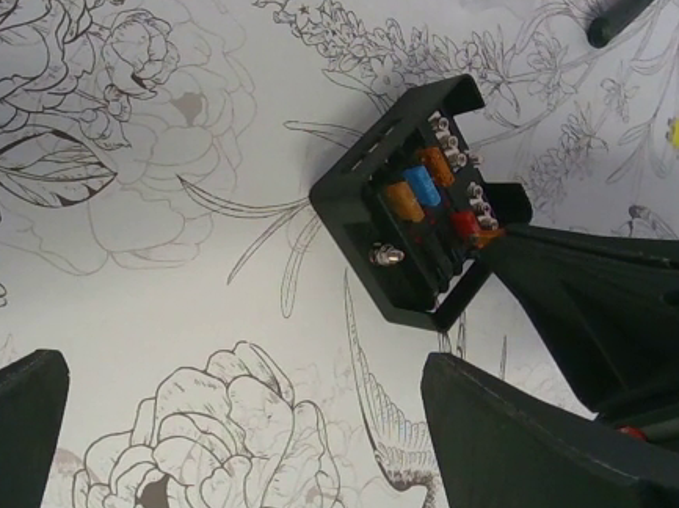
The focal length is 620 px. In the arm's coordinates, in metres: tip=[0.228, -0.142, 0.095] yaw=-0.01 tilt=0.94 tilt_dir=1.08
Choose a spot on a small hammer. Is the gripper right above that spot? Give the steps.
Small hammer: at (610, 24)
Spot straight below the gripper: (102, 321)
Offset right in the picture ≈ 0.310 m
Offset up in the picture ≈ 0.160 m
Picture right, in the arm's axes = (cos(yaw), sin(yaw)) = (cos(-0.01), sin(-0.01)) = (1.000, -0.010)
Picture up, in the arm's axes = (-sin(yaw), cos(yaw)) = (0.010, 1.000)
Move = offset right × picture right + offset up × picture up = 0.310 × (1.000, -0.010) + 0.160 × (0.010, 1.000) = (0.312, 0.157) m
Goal = tip + move = (0.228, -0.142) + (0.312, 0.157) = (0.540, 0.015) m
Length of the move = √(0.312² + 0.157²) = 0.349 m
Lined up (within 0.02 m)? 0.349 ≥ 0.02, so no
